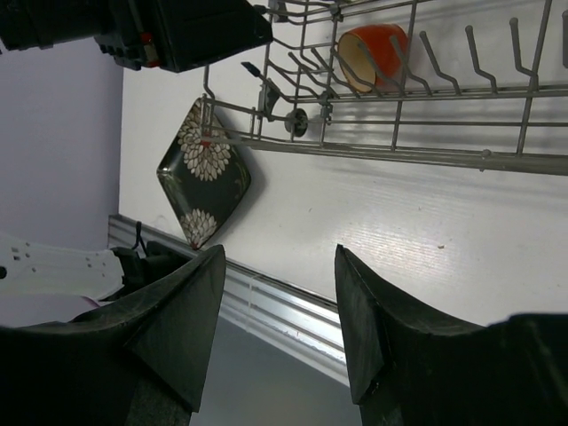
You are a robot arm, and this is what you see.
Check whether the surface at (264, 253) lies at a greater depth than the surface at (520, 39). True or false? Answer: True.
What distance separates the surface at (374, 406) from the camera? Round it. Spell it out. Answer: Eight centimetres.
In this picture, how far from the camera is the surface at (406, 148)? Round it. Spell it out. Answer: Thirty-eight centimetres.
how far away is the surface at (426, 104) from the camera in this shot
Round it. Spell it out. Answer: Thirty-seven centimetres.
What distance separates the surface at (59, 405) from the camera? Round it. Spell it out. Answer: Five centimetres.
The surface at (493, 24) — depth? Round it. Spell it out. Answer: Thirty-two centimetres.
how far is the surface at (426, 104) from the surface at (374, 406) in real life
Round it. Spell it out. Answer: Thirty-five centimetres.
